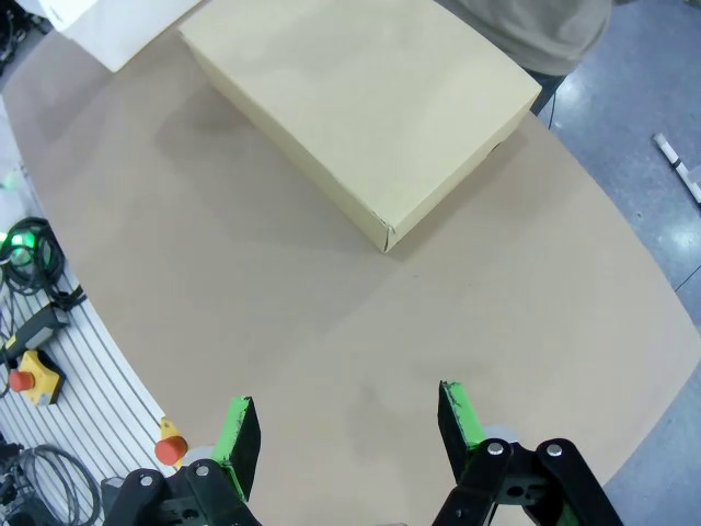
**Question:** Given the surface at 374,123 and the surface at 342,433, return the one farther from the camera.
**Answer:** the surface at 342,433

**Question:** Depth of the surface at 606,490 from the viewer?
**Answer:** about 117.3 cm

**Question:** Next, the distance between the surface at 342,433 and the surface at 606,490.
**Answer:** about 144.4 cm

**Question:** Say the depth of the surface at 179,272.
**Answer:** about 45.3 cm

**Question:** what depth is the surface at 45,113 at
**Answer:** about 50.4 cm

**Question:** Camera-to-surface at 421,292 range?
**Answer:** about 43.3 cm

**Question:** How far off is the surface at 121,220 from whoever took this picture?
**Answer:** about 46.7 cm

